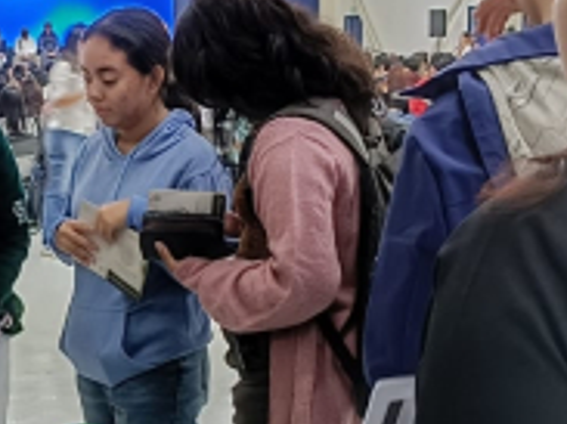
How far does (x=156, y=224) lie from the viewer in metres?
2.27

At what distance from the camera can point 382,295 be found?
1.52 m

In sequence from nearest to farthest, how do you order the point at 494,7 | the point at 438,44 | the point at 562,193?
the point at 562,193, the point at 494,7, the point at 438,44

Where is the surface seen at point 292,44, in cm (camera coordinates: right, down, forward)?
(1, -28, 219)

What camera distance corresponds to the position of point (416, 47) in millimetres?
17507

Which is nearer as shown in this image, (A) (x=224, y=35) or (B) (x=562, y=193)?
(B) (x=562, y=193)

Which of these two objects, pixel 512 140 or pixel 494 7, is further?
pixel 494 7

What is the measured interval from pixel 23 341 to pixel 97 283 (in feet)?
12.8

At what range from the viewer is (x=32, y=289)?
781cm

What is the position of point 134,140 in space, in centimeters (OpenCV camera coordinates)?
(-30, -15, 260)

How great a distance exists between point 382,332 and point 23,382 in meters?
4.14

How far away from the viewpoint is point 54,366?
18.9 ft

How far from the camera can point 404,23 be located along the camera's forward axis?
17.8 meters

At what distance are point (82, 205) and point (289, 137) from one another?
577mm

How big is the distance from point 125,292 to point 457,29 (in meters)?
14.3

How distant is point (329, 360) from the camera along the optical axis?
2.16 metres

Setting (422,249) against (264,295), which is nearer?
(422,249)

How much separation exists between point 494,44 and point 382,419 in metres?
0.47

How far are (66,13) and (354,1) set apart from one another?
4.23 meters

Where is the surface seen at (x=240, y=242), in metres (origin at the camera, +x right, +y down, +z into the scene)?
(-0.08, 0.05, 2.27)

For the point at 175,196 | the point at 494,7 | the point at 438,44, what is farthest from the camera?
the point at 438,44

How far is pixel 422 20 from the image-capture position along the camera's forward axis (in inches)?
677

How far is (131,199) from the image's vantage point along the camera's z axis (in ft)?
8.06
